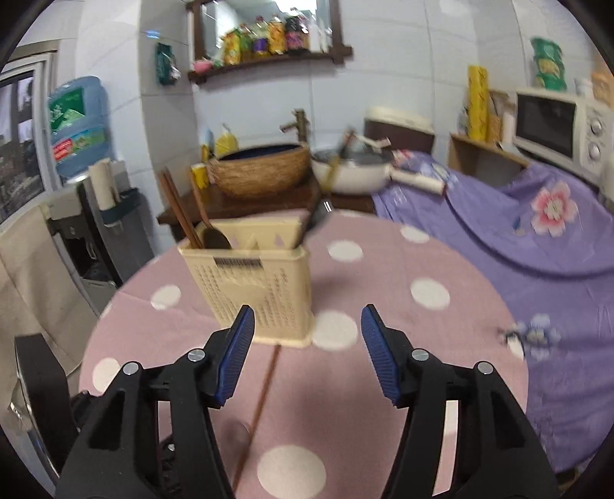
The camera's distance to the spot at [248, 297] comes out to 258 mm.
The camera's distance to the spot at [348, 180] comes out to 688 mm.
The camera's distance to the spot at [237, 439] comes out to 189 mm.
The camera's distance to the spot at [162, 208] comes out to 831 mm.
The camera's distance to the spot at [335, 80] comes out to 871 mm.
